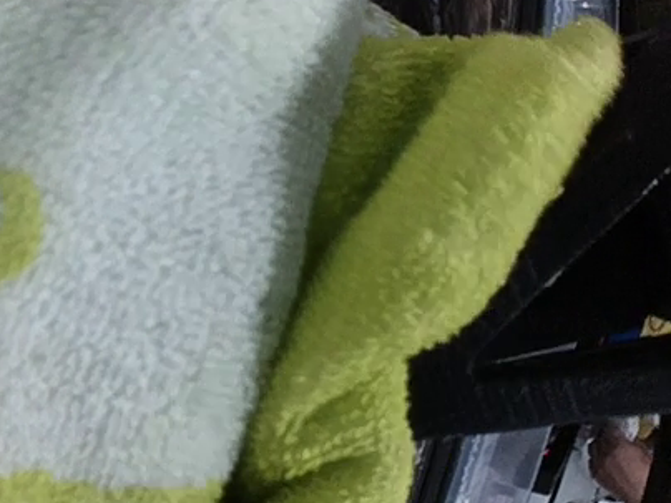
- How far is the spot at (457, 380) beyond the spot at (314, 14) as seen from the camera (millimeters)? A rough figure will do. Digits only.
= 21
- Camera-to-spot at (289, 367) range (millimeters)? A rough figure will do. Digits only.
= 71
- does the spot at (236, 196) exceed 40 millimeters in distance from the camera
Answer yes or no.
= yes
